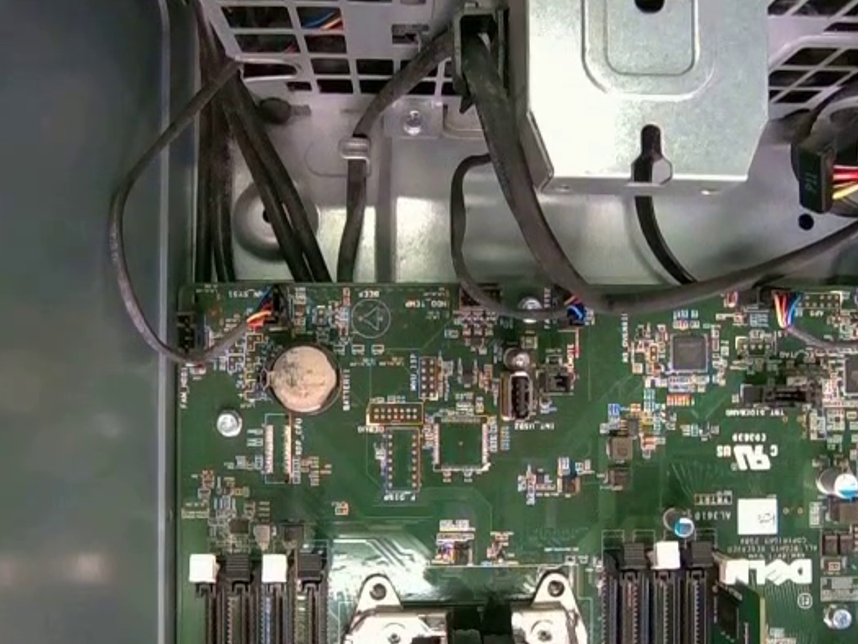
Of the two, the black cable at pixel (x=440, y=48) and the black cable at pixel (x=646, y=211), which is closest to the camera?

black cable at pixel (x=440, y=48)

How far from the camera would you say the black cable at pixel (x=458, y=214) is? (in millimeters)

200

